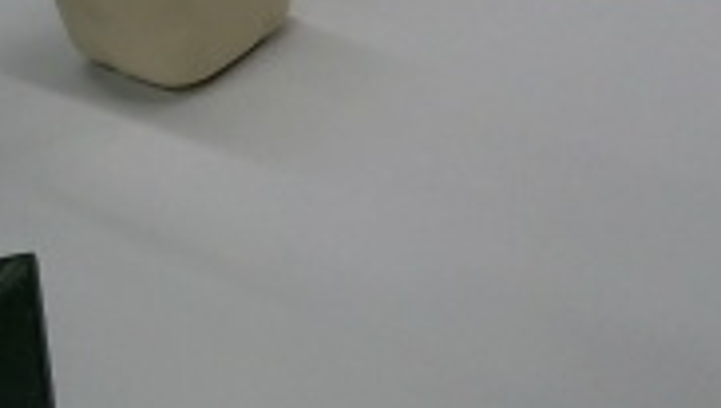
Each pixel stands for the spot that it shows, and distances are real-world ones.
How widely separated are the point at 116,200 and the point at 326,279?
90 millimetres

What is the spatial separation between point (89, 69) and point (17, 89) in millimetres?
31

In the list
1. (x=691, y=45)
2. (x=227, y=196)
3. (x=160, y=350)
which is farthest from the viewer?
(x=691, y=45)

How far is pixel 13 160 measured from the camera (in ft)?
1.094

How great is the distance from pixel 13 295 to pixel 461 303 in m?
0.184

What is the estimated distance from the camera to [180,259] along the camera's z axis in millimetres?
282

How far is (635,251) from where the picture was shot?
26.4 cm

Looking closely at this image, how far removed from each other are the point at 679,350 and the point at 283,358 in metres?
0.110

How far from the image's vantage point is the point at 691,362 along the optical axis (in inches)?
9.06

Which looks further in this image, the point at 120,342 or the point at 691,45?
the point at 691,45

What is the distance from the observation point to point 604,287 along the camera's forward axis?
0.833 feet

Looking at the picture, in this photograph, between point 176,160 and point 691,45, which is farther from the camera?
point 691,45

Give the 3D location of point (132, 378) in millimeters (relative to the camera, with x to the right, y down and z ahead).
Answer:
(-65, 50, 245)

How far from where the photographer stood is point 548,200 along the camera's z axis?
0.286 meters

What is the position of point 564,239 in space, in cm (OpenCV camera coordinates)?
(6.4, 1.1, 27.1)

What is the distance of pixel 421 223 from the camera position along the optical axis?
0.283 meters

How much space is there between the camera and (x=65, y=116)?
0.354m

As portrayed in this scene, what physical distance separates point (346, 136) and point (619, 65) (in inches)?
4.46

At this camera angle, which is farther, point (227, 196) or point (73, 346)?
point (227, 196)

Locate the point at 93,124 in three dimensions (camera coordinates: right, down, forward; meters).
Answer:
(-0.108, -0.032, 0.347)

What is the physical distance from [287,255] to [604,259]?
3.91 inches

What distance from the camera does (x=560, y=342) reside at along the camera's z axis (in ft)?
0.787

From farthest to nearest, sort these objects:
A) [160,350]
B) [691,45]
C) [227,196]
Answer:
[691,45] → [227,196] → [160,350]
